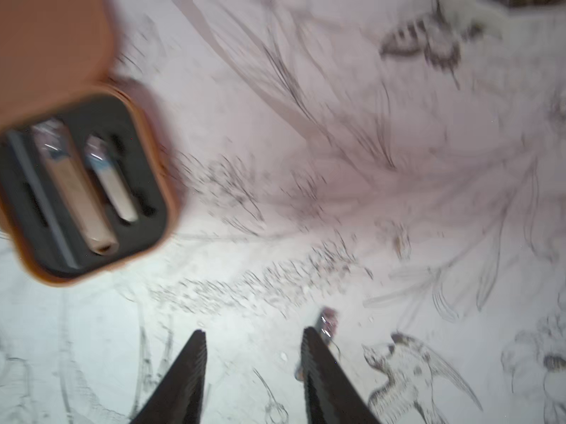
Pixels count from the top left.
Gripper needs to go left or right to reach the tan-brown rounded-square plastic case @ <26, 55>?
Left.

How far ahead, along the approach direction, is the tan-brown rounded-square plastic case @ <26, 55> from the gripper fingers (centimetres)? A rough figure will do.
Roughly 12cm.

